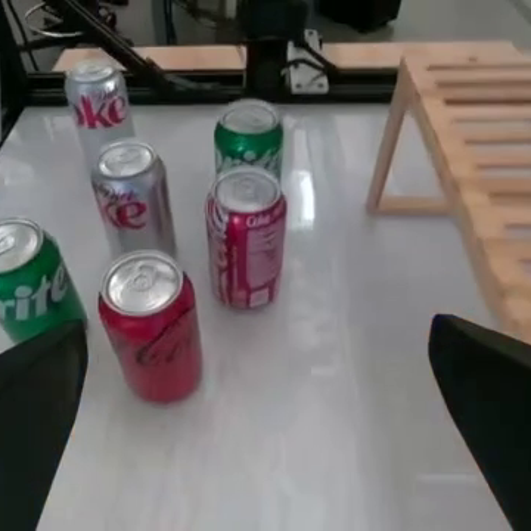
Operator: One statement says the silver can near (130,176) is right of the image centre; another says it is left. Which should be accepted, the second or the first?
Robot: The second.
Operator: If we keep only the pixel columns to the right of the green can near (18,275)'s center, is the silver can near (130,176)'s center kept?
Robot: Yes.
Operator: Tearing strips off a print of this image starting at its top, which of the green can near (18,275) or the silver can near (130,176) is torn away first?
Robot: The silver can.
Operator: Would light from a torch held at the green can near (18,275) have to travel left or right across the picture to reach the red can near (146,295)?
Robot: Right.
